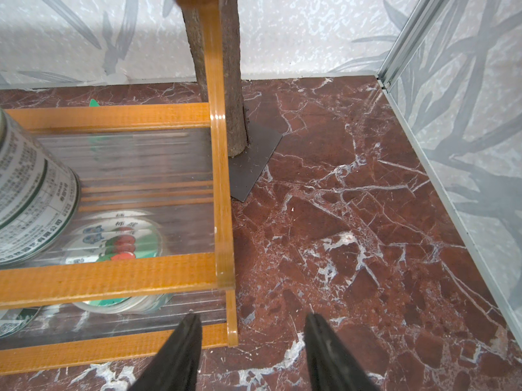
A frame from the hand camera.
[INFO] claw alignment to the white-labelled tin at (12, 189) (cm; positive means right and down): -12.1, -4.2
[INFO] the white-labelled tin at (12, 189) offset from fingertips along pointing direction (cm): 3.6
